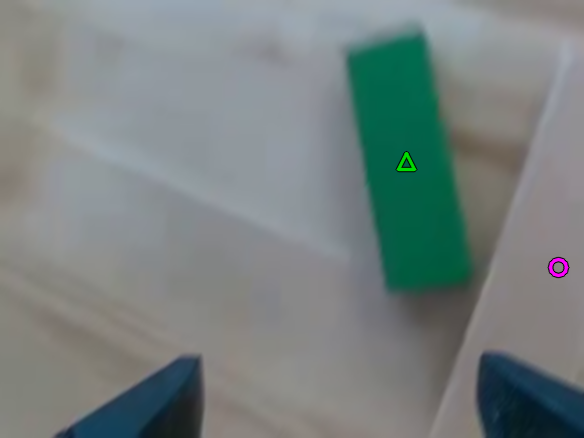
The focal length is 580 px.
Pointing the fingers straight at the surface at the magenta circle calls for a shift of 6.0 cm to the right and 0.4 cm up.
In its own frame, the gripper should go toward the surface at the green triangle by 2.3 cm to the right and 2.8 cm up.
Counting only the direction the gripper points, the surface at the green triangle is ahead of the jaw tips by 7.4 cm.
